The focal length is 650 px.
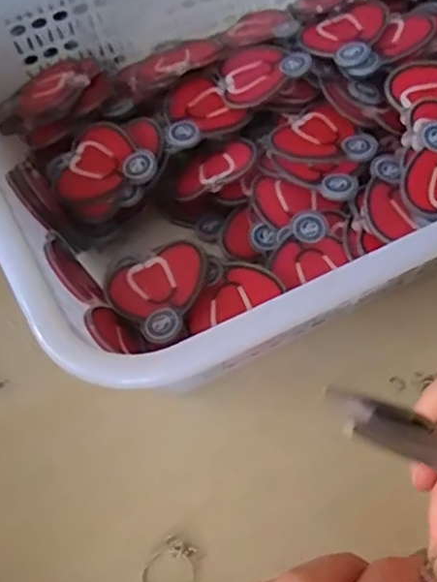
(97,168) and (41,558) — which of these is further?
(97,168)

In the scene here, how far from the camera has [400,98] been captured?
35.4 cm

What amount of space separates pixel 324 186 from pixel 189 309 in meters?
0.096

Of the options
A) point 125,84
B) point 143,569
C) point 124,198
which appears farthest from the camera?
point 125,84

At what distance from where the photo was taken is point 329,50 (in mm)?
387

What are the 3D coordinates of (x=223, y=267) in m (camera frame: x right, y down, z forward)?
(0.003, -0.011, 0.340)

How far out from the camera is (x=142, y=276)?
341 mm

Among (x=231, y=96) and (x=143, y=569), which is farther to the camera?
(x=231, y=96)

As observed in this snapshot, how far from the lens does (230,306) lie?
325 millimetres

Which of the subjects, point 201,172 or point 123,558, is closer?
point 123,558

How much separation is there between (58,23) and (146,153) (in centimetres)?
10.5

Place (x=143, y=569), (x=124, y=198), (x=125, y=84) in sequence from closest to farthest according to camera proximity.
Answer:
(x=143, y=569) < (x=124, y=198) < (x=125, y=84)

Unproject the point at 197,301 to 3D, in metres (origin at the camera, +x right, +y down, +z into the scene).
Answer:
(-0.010, 0.006, 0.330)

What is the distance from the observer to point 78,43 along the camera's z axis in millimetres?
425

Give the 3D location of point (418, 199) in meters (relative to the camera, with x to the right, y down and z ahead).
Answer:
(0.098, -0.044, 0.318)

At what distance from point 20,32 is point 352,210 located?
21.7 cm

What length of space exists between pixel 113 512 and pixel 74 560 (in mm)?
27

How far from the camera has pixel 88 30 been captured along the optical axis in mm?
423

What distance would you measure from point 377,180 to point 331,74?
0.084 meters

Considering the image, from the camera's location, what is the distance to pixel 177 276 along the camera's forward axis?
335 mm

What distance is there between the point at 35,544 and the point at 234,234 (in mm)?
189

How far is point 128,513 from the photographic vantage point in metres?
0.308

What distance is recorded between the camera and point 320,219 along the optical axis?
0.344 metres
